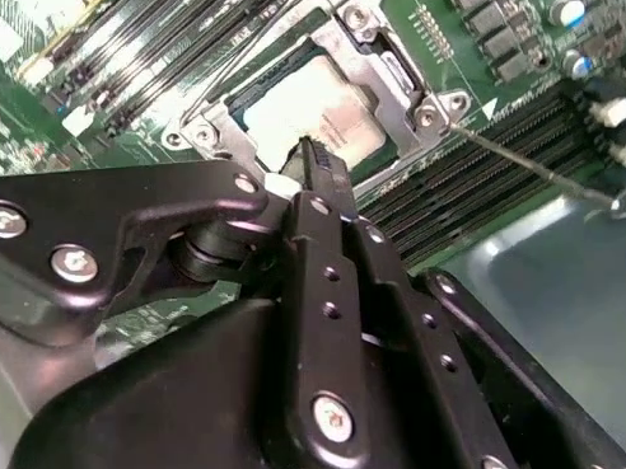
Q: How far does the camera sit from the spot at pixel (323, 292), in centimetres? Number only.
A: 9
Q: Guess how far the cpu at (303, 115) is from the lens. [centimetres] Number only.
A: 18
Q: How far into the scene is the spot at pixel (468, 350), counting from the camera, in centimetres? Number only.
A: 11
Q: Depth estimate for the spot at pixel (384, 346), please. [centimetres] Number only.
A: 10
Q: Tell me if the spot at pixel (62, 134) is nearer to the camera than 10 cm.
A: no
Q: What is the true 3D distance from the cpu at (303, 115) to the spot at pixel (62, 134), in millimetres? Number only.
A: 95
